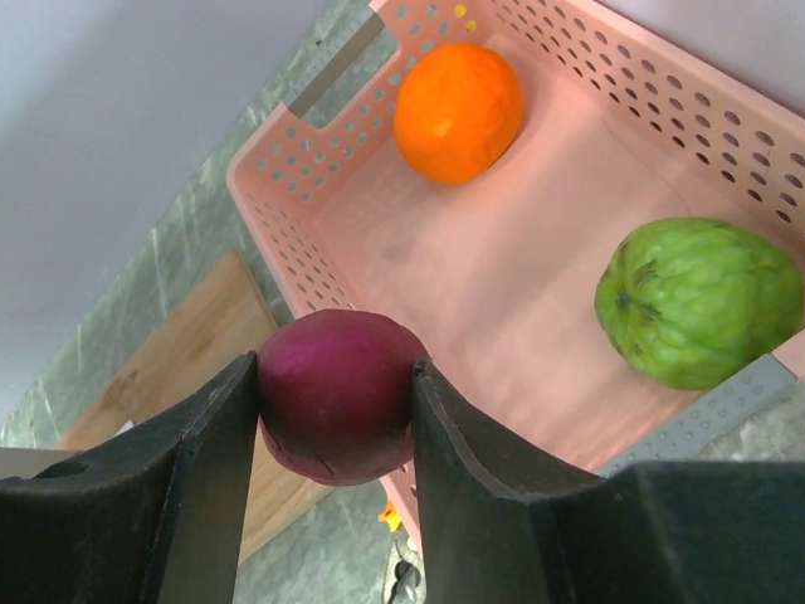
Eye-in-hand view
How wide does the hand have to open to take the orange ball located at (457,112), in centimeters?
8.2
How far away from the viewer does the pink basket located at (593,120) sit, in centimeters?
31.7
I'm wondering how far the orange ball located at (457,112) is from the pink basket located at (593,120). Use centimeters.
8.0
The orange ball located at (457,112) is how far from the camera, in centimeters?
31.4
